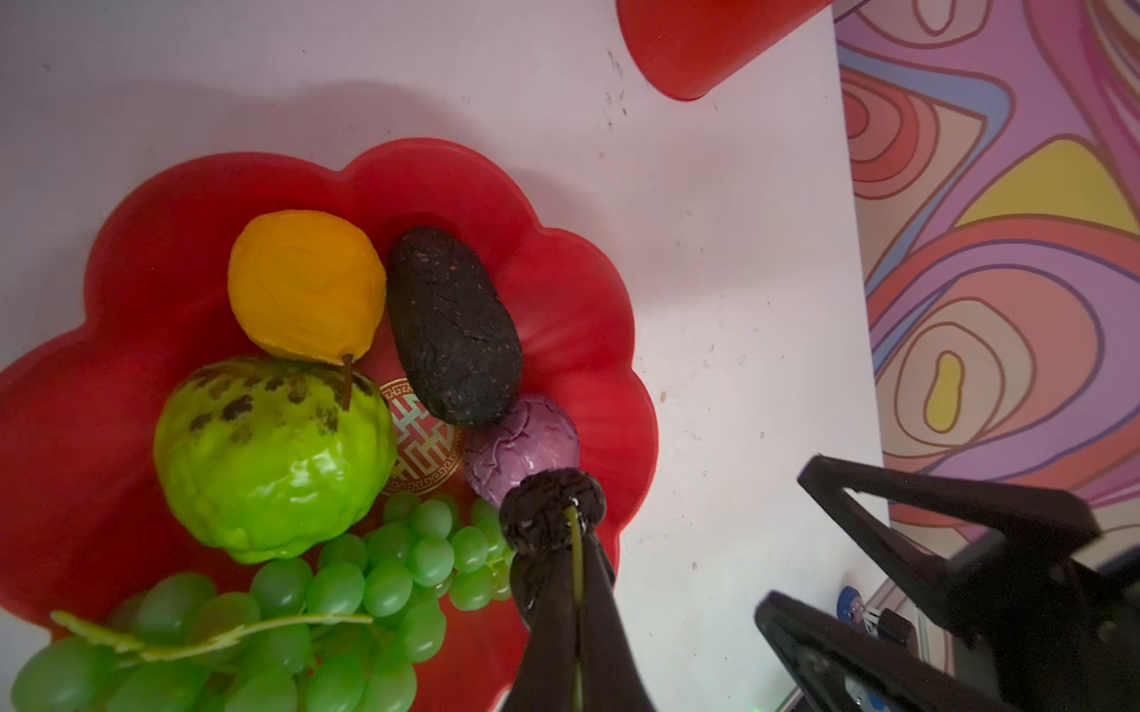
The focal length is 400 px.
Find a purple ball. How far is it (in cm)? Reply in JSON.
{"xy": [528, 443], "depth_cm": 19.3}
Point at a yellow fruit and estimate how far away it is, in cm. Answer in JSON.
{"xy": [306, 270], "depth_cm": 14.0}
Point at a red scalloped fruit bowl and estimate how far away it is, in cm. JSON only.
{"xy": [409, 176], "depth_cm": 17.3}
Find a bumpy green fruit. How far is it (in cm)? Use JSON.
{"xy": [275, 466], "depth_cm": 12.6}
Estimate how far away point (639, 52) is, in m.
0.278
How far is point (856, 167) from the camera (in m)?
0.481
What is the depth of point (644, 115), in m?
0.291
